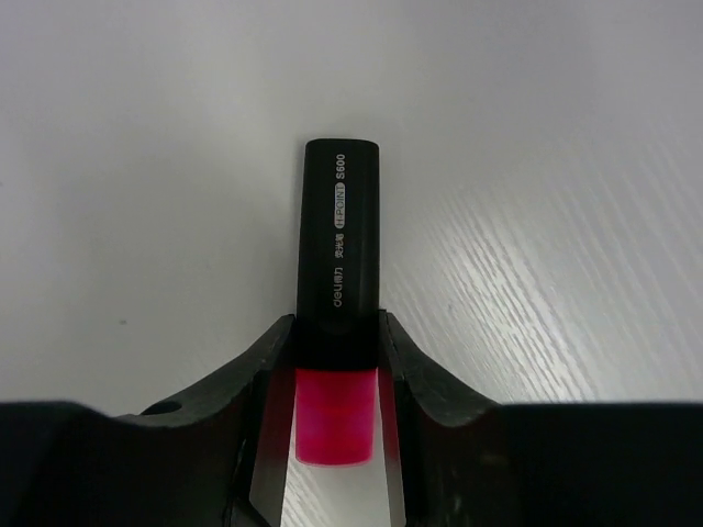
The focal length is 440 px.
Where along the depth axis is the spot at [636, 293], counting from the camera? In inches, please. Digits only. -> 6.0
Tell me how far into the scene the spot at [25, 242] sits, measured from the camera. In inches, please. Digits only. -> 5.6
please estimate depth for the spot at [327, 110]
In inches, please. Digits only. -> 5.7
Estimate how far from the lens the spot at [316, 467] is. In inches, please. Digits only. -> 6.0
